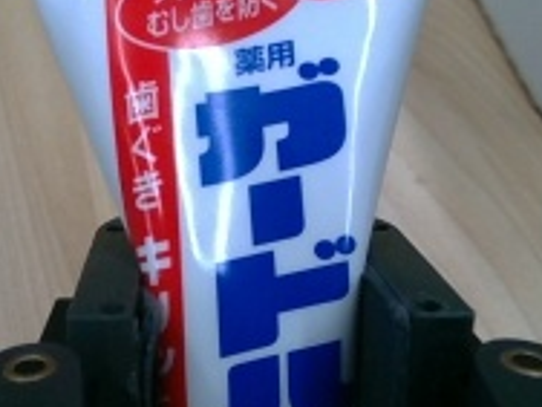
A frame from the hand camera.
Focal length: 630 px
**Find out if the tube @ 260,203 is farther than 3.6 centimeters from the camera
Write 1 for yes and 0 for no.**
1

**Which of these two is further from the camera: pixel 534,134, pixel 269,18?**
Pixel 534,134

**What's the z-distance of pixel 211,272 from the camera?**
8.0 centimeters

